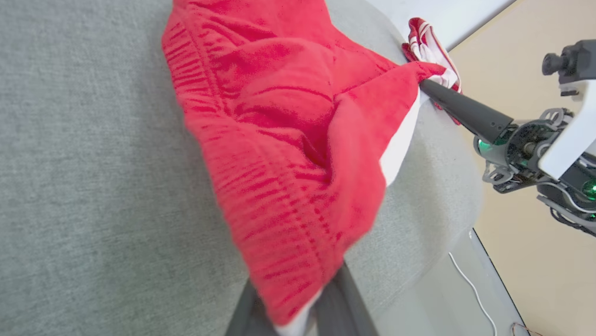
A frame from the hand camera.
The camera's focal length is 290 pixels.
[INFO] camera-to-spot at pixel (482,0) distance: 105.5 cm
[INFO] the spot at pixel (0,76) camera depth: 10.3 cm
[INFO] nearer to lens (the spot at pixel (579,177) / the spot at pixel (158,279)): The spot at pixel (158,279)
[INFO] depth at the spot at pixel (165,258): 12.0 cm
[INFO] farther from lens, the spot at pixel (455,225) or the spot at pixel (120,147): The spot at pixel (455,225)
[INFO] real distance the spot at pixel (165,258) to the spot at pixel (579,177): 27.9 cm
